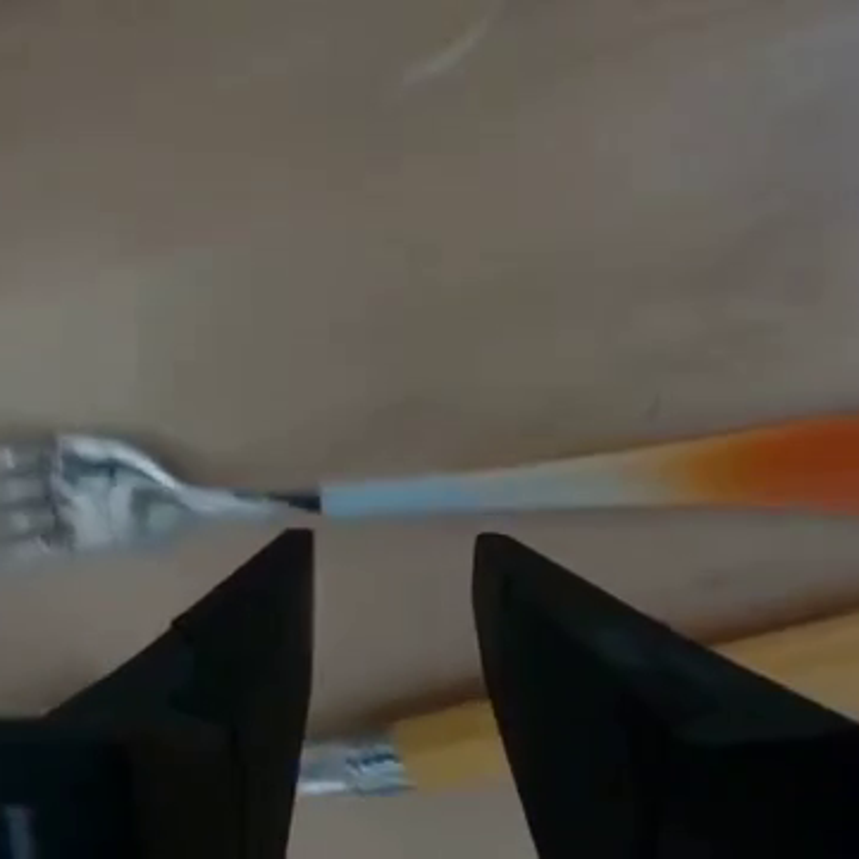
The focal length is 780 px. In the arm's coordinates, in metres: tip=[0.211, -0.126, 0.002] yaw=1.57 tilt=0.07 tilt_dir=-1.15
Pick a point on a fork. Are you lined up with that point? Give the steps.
Fork: at (518, 480)
Spot straight below the gripper: (402, 501)
Gap right in the image: about 0.019 m
Gap up in the image: about 0.004 m
Image right, in the arm's axes = (cos(yaw), sin(yaw)) = (cos(1.57), sin(1.57)) = (0.001, 1.000)
Image up, in the arm's axes = (-sin(yaw), cos(yaw)) = (-1.000, 0.001)
Move = gap right * image right + gap up * image up = 0.019 * (0.001, 1.000) + 0.004 * (-1.000, 0.001) = (-0.004, 0.019) m
Target = tip + move = (0.211, -0.126) + (-0.004, 0.019) = (0.207, -0.107) m
Length of the move = sqrt((-0.004)^2 + 0.019^2) = 0.019 m
Lined up (within 0.02 m)? 0.019 < 0.02, so yes
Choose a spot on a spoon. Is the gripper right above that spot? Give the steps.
Spoon: at (805, 657)
Spot straight below the gripper: (402, 501)
Gap right in the image: about 0.069 m
Gap up in the image: about -0.025 m
Image right, in the arm's axes = (cos(yaw), sin(yaw)) = (cos(1.57), sin(1.57)) = (0.001, 1.000)
Image up, in the arm's axes = (-sin(yaw), cos(yaw)) = (-1.000, 0.001)
Move = gap right * image right + gap up * image up = 0.069 * (0.001, 1.000) + (-0.025) * (-1.000, 0.001) = (0.025, 0.069) m
Target = tip + move = (0.211, -0.126) + (0.025, 0.069) = (0.236, -0.057) m
Length of the move = sqrt(0.025^2 + 0.069^2) = 0.073 m
Lined up (within 0.02 m)? 0.073 >= 0.02, so no
